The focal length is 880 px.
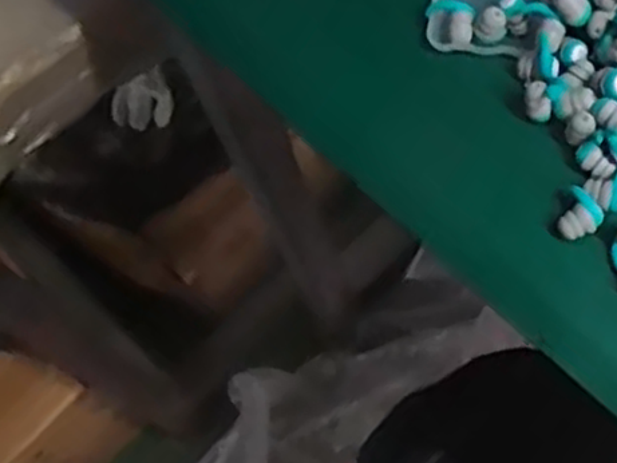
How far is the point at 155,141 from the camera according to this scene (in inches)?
35.78

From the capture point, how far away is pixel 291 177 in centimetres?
76.7

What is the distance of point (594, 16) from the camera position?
0.383m

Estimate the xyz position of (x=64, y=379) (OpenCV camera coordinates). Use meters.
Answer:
(-0.231, 0.149, 0.945)

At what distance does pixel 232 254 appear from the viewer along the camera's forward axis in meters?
1.068

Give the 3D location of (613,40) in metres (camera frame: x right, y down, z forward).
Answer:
(0.137, -0.085, 0.377)

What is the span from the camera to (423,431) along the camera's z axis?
0.556 meters

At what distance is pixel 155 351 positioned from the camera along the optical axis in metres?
1.068

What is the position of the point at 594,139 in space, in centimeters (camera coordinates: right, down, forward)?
(12.6, -4.0, 37.0)

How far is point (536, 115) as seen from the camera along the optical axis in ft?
1.265

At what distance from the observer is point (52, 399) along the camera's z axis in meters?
0.945

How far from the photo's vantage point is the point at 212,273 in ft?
3.489
